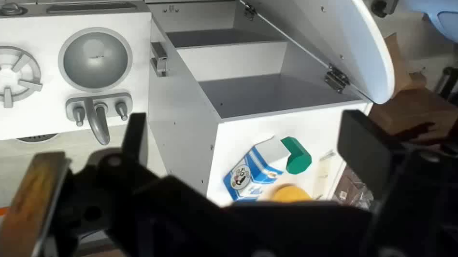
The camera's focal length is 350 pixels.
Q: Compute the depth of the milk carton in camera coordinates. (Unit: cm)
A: 49.9
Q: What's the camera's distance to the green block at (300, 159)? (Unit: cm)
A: 50.9
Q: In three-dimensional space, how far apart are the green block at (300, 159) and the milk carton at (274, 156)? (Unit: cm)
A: 4.1
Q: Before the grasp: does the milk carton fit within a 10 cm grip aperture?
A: Yes
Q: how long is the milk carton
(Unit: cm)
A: 12.8
